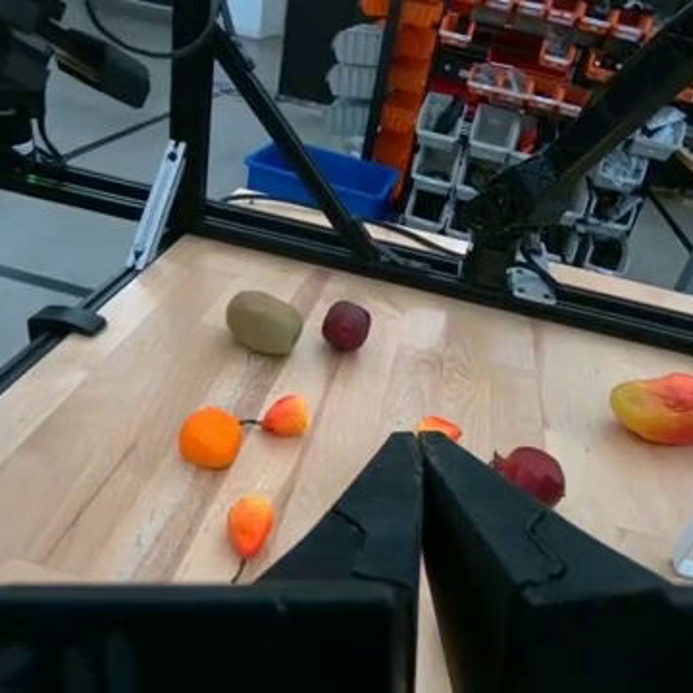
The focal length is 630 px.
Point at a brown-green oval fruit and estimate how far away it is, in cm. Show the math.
Location: (262, 318)
Opposite edges: (227, 305), (296, 340)
Size in the image = sqrt((296 - 227)^2 + (340 - 305)^2) = 77 px
Real size ≈ 7.0 cm
Distance from the camera = focal length * real size / size in the image = 630 * 7.0 / 77 = 57.3 cm
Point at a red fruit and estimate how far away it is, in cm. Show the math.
Location: (528, 468)
Opposite edges: (509, 454), (565, 491)
Size in the image = sqrt((565 - 509)^2 + (491 - 454)^2) = 67 px
Real size ≈ 4.6 cm
Distance from the camera = focal length * real size / size in the image = 630 * 4.6 / 67 = 43.3 cm
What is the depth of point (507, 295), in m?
0.72
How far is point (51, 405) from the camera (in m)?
0.46
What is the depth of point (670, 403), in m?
0.54
